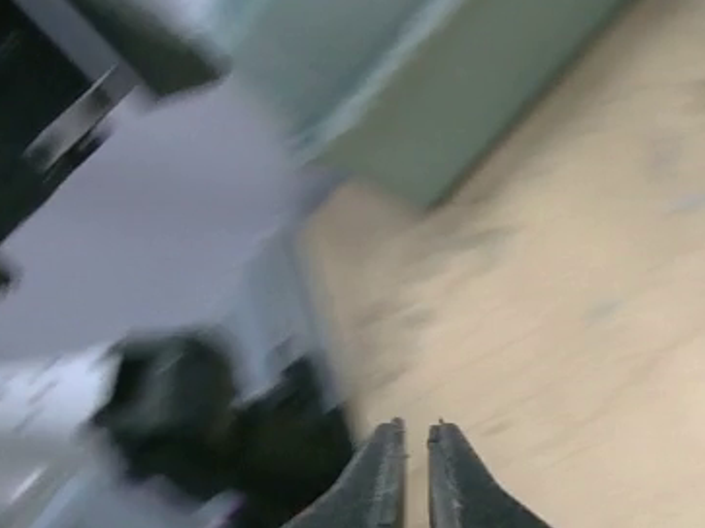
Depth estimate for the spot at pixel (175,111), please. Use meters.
0.726 m

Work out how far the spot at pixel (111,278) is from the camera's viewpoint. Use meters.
0.793 m

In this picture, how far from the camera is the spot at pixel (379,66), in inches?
20.9 in

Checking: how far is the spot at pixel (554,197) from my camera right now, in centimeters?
47.5 cm

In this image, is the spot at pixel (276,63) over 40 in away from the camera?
no

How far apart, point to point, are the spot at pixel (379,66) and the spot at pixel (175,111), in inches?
10.0 in

